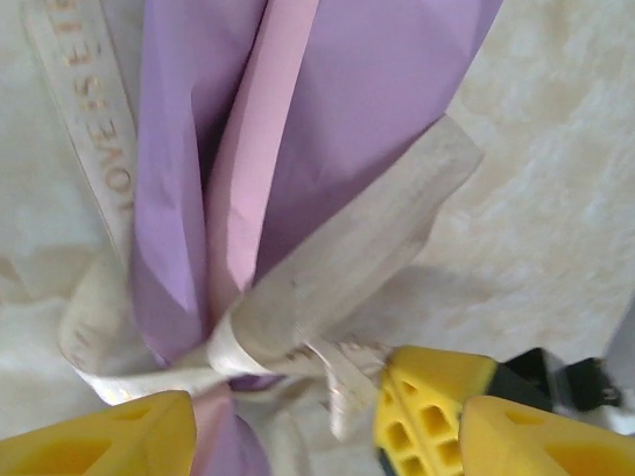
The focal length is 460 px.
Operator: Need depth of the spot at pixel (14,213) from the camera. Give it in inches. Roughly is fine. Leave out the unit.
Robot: 7
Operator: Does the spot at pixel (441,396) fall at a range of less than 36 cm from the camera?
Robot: Yes.
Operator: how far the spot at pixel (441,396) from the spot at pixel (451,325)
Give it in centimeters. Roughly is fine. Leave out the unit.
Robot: 20
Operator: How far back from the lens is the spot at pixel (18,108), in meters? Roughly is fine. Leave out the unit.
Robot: 0.16
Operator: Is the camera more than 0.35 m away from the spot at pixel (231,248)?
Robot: No.
